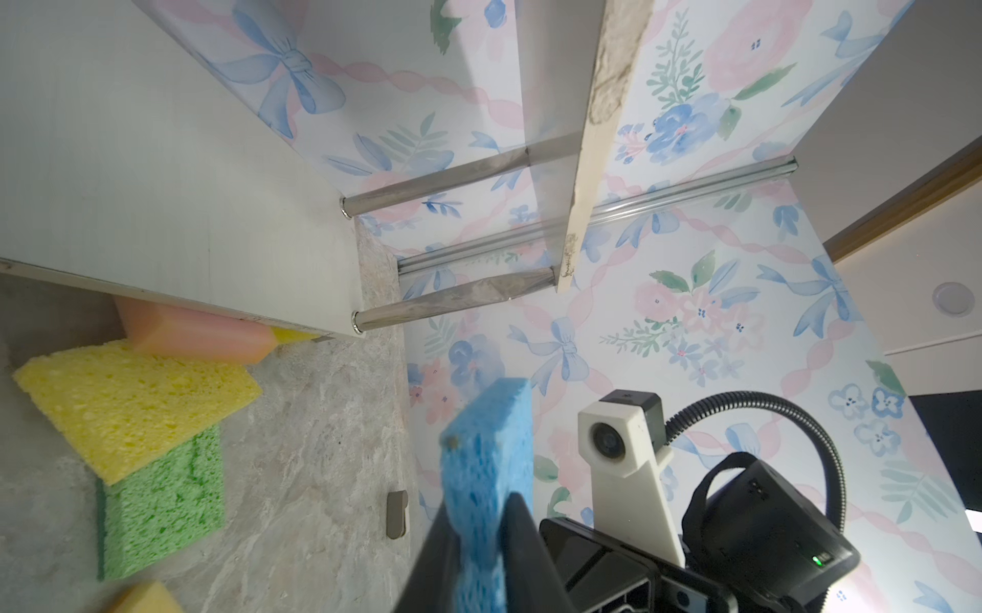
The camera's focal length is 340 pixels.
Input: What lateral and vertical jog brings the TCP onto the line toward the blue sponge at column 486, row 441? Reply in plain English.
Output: The in-plane displacement between the gripper axis and the blue sponge at column 486, row 441 amounts to 0.1 inches right and 1.2 inches up.
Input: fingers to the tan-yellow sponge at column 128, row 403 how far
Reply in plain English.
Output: From the end effector fingertips to the tan-yellow sponge at column 128, row 403 it is 9.9 inches.
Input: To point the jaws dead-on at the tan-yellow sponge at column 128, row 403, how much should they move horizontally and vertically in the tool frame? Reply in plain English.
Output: To line the gripper up with the tan-yellow sponge at column 128, row 403 in its own frame, it should move 8.6 inches left and 2.1 inches down.
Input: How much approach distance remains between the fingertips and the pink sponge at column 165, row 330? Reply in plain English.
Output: The along-axis distance from the fingertips to the pink sponge at column 165, row 330 works out to 5.8 inches.
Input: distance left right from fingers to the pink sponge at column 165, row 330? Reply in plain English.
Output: The lateral move that lines the hand up with the pink sponge at column 165, row 330 is 8.4 inches left.
